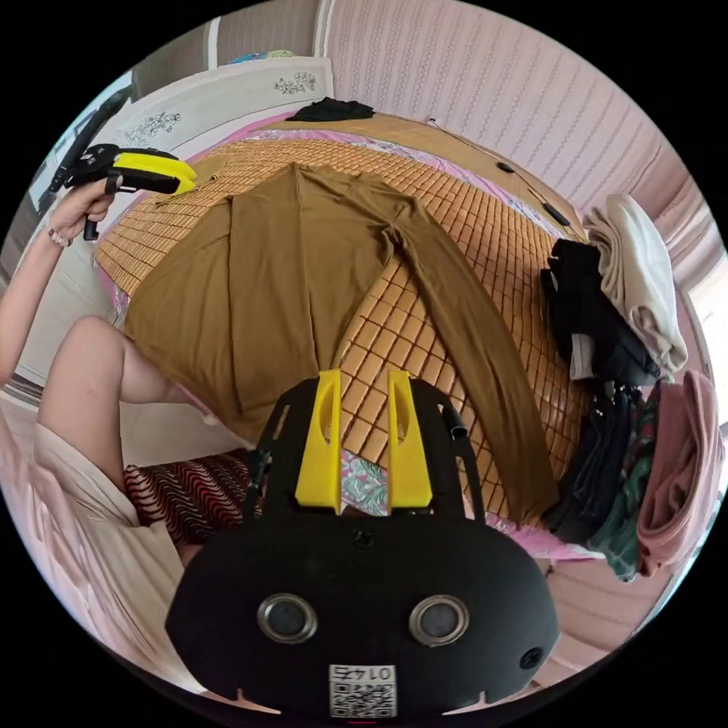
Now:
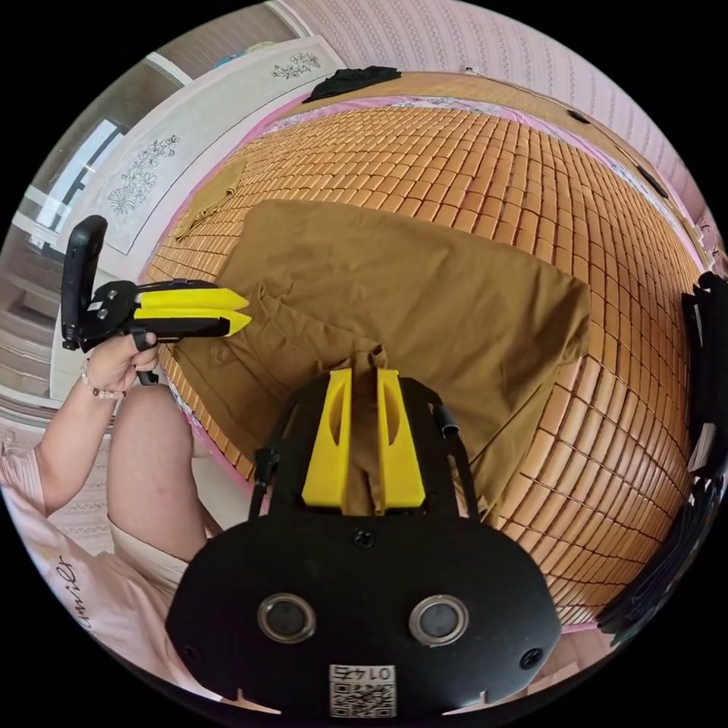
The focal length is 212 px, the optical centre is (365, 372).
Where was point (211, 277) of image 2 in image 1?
[190, 232]
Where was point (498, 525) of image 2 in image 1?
[379, 366]
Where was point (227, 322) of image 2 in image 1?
moved
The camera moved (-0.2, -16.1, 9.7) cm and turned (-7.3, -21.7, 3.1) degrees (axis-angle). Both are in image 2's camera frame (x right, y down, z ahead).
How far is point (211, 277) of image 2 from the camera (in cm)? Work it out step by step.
In image 1: (190, 232)
Lens distortion: too large to triangulate
Estimated depth ≈ 26.7 cm
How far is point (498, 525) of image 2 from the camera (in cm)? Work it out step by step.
In image 1: (379, 366)
Lens distortion: too large to triangulate
Estimated depth ≈ 12.1 cm
